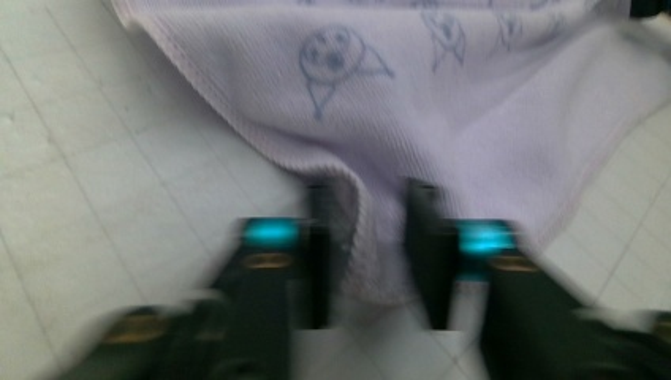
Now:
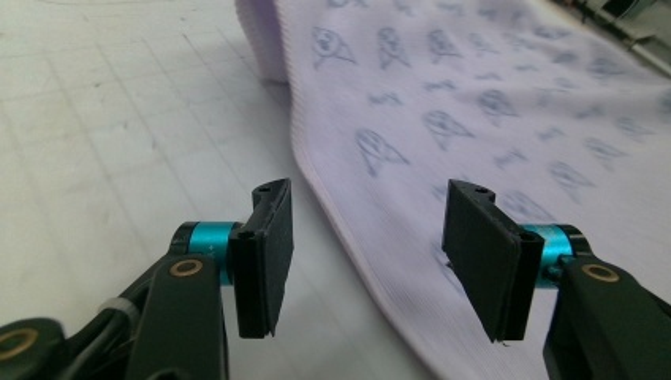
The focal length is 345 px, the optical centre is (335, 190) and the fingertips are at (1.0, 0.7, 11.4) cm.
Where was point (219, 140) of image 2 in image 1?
[137, 128]
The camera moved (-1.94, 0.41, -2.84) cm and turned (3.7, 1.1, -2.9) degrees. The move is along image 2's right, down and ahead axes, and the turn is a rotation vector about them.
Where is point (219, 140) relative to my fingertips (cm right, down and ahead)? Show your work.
Same point in image 1: (137, 128)
Lens distortion: small
Without the rotation = (137, 128) rotated by (-3.7, -1.1, 2.9) degrees = (133, 140)
Disparity in x = 133 − 219 = -86 px
Pixels from centre = 133 − 335 = -202 px
Depth = (focal length × move right − pixels from centre × move ahead) / disparity = (345 × (-1.94) − (-202) × (-2.84)) / (-86) = (-669.3 − 573.68) / (-86) = -1242.98 / (-86) = 14.5 cm
Right of the camera = (x − centre x) × depth / focal length = (219 − 335) × 14.5 / 345 = -4.9 cm
Down from the camera = (y − centre y) × depth / focal length = (140 − 190) × 14.5 / 345 = -2.1 cm
Offset = (right, down, depth) − fingertips = (-4.9, -2.1, 14.5) − (1.0, 0.7, 11.4) = (-5.9, -2.8, 3.1) cm
Would closing now pinch that exact spot? no
